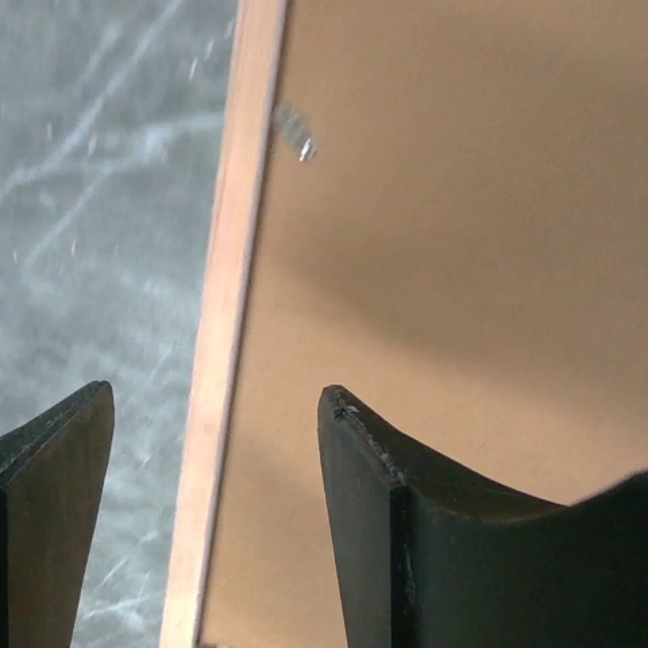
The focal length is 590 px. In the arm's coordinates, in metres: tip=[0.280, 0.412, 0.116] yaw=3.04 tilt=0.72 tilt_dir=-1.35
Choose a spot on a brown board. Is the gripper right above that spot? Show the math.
Brown board: at (527, 259)
Where the gripper would land: (285, 326)
Gap right in the picture: about 0.088 m
Gap up in the picture: about 0.027 m
Picture right, in the arm's axes = (cos(yaw), sin(yaw)) = (cos(3.04), sin(3.04)) = (-0.995, 0.101)
Picture up, in the arm's axes = (-sin(yaw), cos(yaw)) = (-0.101, -0.995)
Move = gap right * picture right + gap up * picture up = 0.088 * (-0.995, 0.101) + 0.027 * (-0.101, -0.995) = (-0.090, -0.018) m
Target = tip + move = (0.280, 0.412) + (-0.090, -0.018) = (0.190, 0.394) m
Distance to move = sqrt((-0.090)^2 + (-0.018)^2) = 0.092 m
Lined up (within 0.02 m)? 0.092 >= 0.02, so no
